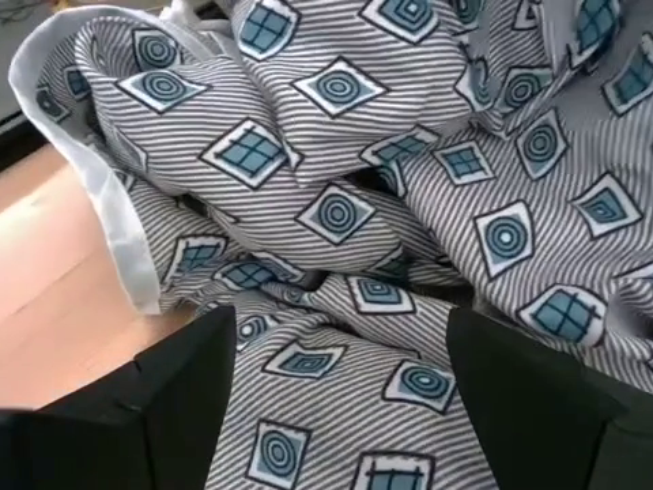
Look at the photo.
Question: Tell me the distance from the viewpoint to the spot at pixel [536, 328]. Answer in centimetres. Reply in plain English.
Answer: The camera sees the spot at pixel [536, 328] at a depth of 12.1 centimetres.

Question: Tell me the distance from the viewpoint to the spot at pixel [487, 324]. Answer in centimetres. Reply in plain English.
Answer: The camera sees the spot at pixel [487, 324] at a depth of 9.5 centimetres.

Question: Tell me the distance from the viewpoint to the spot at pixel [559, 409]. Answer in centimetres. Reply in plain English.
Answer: The camera sees the spot at pixel [559, 409] at a depth of 6.9 centimetres.

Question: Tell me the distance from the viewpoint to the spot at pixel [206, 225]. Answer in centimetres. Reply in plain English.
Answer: The camera sees the spot at pixel [206, 225] at a depth of 14.1 centimetres.

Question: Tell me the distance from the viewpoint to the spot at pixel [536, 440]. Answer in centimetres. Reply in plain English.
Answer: The camera sees the spot at pixel [536, 440] at a depth of 7.5 centimetres.

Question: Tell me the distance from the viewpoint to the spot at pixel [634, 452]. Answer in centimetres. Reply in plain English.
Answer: The camera sees the spot at pixel [634, 452] at a depth of 5.7 centimetres.

